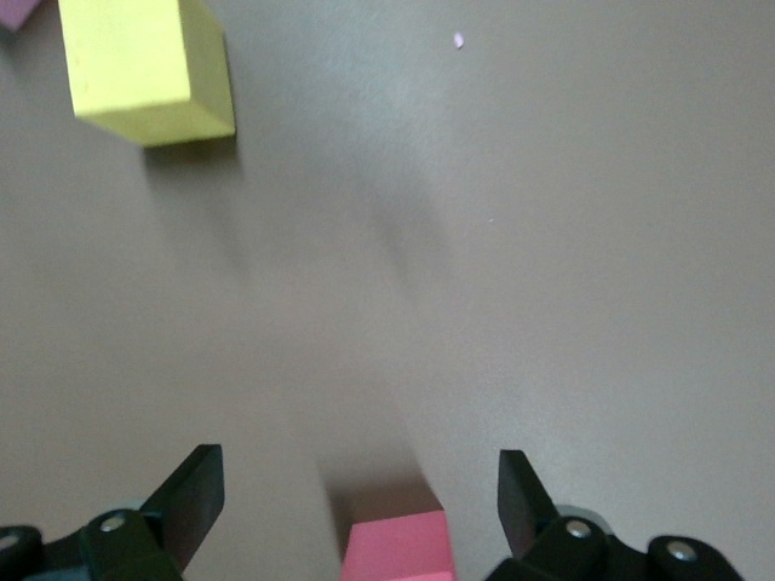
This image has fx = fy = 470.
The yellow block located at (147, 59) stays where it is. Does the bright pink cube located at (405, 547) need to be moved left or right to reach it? left
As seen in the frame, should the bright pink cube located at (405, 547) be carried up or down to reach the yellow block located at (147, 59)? up
